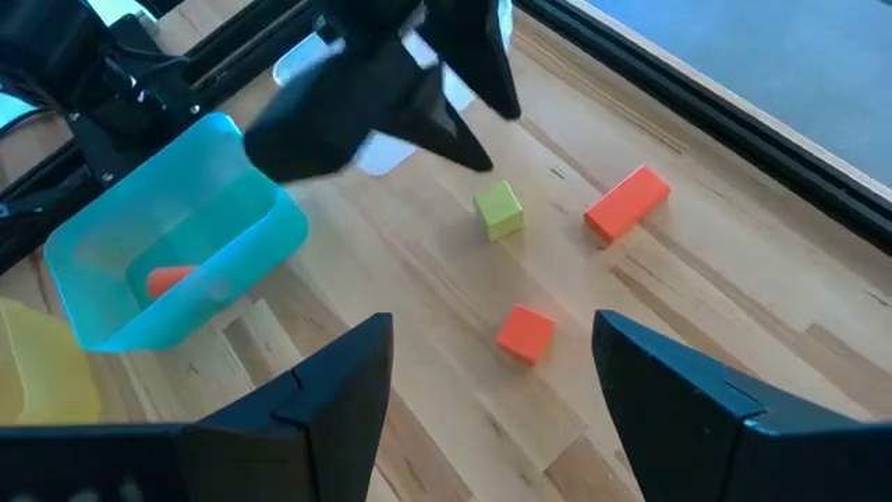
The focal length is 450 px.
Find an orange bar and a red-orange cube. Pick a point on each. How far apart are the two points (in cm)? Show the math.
Orange bar: pixel (636, 195), depth ~ 34.4 cm
Red-orange cube: pixel (527, 328), depth ~ 31.0 cm
Offset in the image plane ~ 13.0 cm
Depth offset = 34.4 - 31.0 = 3.4 cm
Total distance = sqrt(offset in the image plane**2 + depth offset**2) = sqrt(13.0**2 + 3.4**2) = 13.4 cm
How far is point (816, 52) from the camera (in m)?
1.311
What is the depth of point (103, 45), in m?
0.382
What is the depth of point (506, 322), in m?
0.315
